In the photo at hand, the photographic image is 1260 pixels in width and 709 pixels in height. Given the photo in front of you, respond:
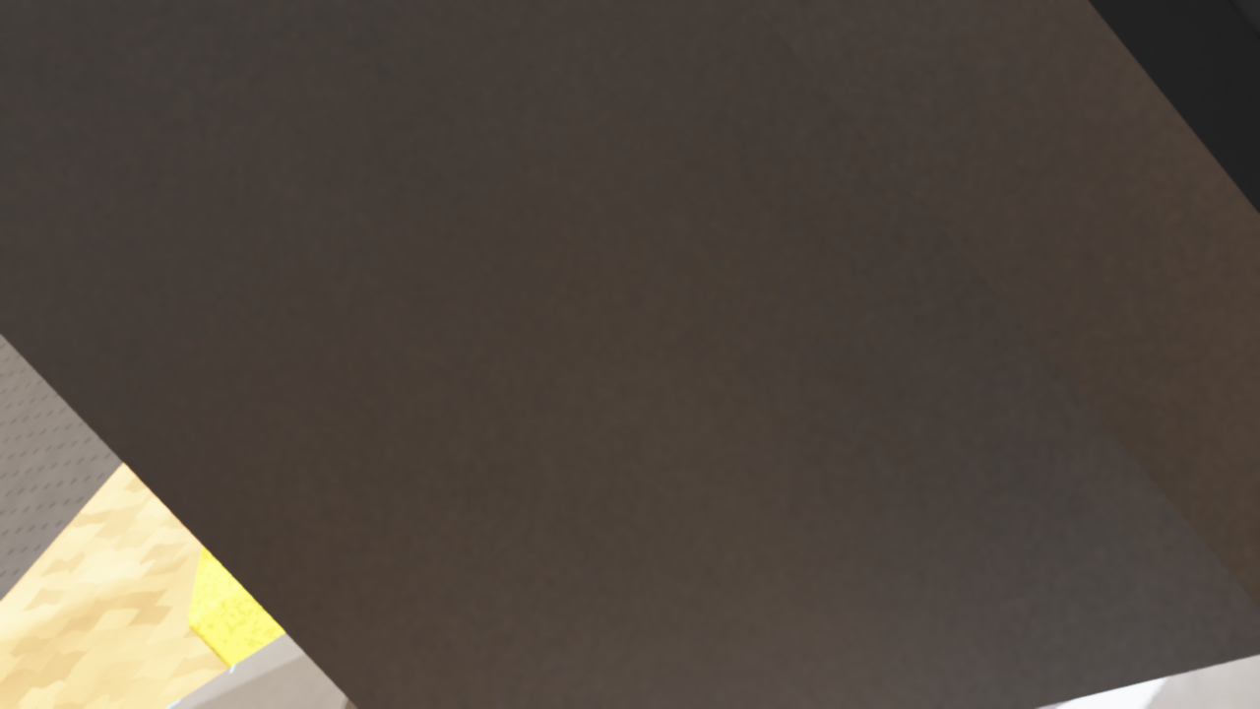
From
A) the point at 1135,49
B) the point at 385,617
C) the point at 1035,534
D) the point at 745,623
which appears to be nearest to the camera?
the point at 1135,49

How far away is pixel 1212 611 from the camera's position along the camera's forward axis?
0.70m

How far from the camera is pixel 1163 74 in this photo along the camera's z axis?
0.58m

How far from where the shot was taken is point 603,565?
30.60 inches

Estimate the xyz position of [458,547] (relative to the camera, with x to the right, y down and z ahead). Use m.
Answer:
(-0.035, 0.040, 0.797)

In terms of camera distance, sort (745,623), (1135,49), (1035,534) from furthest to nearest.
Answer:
(745,623) → (1035,534) → (1135,49)

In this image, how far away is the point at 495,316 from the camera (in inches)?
29.05

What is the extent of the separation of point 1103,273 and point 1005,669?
146 mm

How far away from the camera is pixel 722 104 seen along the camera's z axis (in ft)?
2.19

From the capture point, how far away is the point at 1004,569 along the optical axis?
2.358 feet

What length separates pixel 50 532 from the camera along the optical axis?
4.38 metres

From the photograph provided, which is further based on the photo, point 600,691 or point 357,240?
point 600,691

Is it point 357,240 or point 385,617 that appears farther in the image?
point 385,617

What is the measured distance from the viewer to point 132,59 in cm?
73.6

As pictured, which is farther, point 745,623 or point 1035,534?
point 745,623

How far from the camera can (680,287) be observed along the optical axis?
2.317 ft

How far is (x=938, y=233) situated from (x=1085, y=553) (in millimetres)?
76

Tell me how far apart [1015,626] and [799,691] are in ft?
0.21

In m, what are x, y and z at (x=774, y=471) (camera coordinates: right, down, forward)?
(0.027, 0.022, 0.731)

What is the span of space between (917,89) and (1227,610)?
0.14 m

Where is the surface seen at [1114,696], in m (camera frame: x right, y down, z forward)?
(0.114, 0.080, 0.904)

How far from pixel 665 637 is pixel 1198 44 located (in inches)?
9.29

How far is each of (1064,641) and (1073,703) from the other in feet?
0.64
